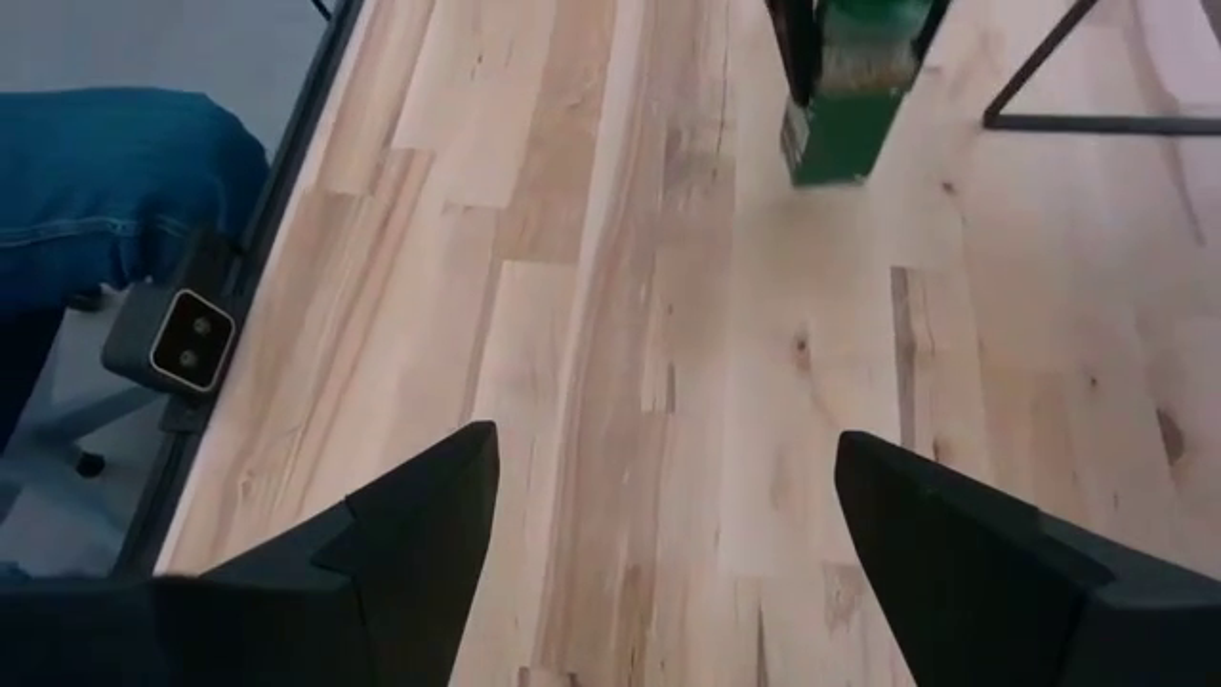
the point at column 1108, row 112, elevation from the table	0 millimeters
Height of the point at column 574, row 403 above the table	0 millimeters
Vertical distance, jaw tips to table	205 millimeters
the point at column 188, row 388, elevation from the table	25 millimeters
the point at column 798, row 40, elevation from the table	116 millimeters
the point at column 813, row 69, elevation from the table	108 millimeters
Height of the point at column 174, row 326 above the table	48 millimeters
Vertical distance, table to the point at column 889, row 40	126 millimeters
